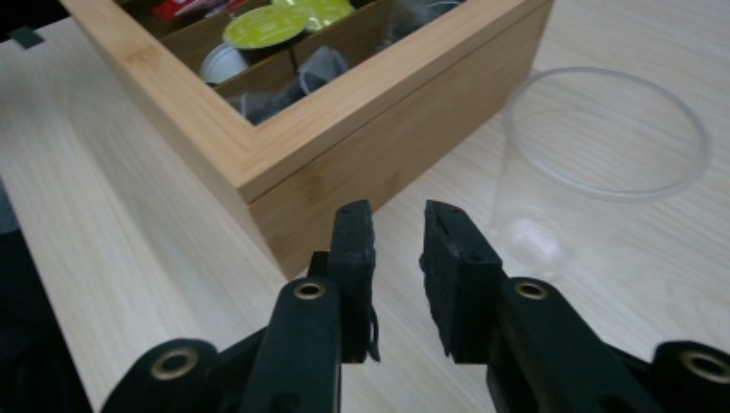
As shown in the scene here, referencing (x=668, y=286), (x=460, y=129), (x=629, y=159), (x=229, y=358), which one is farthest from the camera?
(x=460, y=129)

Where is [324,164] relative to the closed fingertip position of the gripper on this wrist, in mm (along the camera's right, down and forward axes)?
(-27, -25, 57)

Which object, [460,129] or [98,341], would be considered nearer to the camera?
[98,341]

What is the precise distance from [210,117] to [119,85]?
23.6 cm

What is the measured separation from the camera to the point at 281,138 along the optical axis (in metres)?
0.155

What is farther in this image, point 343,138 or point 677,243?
point 677,243

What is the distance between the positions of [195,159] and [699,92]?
0.358m

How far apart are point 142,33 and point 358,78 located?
13.3cm

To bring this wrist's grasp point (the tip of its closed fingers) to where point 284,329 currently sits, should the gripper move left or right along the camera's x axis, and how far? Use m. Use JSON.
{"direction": "left", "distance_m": 0.022}

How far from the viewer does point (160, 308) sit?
207 mm

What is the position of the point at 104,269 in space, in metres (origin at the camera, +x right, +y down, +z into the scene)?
(-0.157, 0.038, 0.224)

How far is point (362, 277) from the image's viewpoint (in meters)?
0.075

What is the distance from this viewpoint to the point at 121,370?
0.621ft

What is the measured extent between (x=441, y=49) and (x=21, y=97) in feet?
1.220

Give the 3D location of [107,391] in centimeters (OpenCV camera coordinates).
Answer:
(-12.7, 9.2, 18.4)

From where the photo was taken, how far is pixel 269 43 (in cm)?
20.7

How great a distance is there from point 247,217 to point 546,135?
0.143 meters

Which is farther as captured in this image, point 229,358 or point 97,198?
point 97,198

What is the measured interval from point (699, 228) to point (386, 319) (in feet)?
0.622

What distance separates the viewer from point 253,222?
0.534 feet

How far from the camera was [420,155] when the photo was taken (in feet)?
0.764

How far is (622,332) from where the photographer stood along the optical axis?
0.185m

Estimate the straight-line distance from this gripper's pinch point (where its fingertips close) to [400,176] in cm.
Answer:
12.1

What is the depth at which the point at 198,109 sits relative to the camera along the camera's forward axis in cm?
16.8

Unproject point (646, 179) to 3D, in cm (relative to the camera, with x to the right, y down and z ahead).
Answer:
(11.0, -1.0, 14.4)

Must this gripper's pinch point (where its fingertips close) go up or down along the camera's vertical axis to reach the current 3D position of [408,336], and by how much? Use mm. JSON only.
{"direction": "down", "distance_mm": 60}

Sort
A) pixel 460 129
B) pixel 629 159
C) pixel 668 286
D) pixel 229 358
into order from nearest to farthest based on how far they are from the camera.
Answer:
1. pixel 229 358
2. pixel 629 159
3. pixel 668 286
4. pixel 460 129
